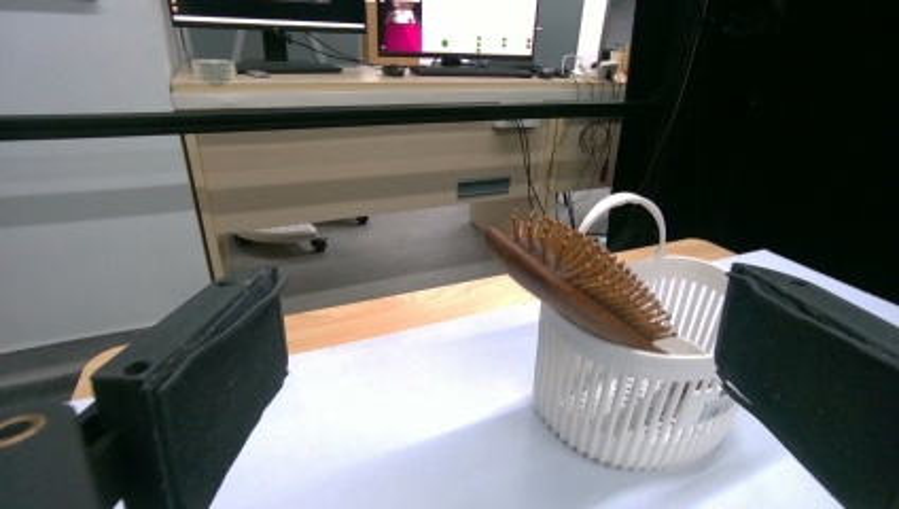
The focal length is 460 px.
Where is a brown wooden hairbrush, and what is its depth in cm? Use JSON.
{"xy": [567, 270], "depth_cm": 23.9}
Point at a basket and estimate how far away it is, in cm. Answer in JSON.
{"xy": [635, 406], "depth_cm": 27.6}
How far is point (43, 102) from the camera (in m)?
1.016
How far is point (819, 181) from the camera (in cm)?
124.3
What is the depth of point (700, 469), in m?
0.306
